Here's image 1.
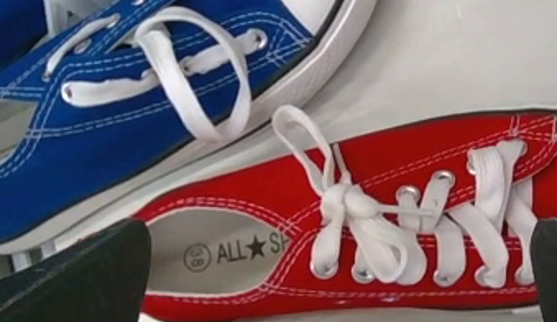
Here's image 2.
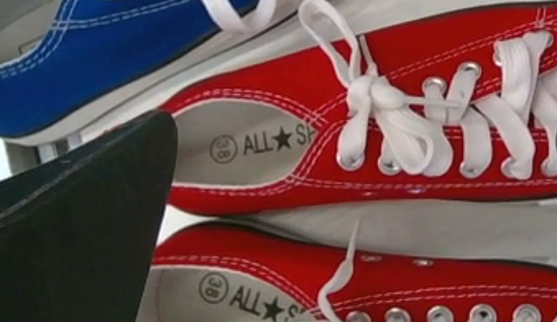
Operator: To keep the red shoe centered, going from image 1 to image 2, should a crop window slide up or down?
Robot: Up
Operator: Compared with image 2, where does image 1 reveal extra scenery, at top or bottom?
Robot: Top
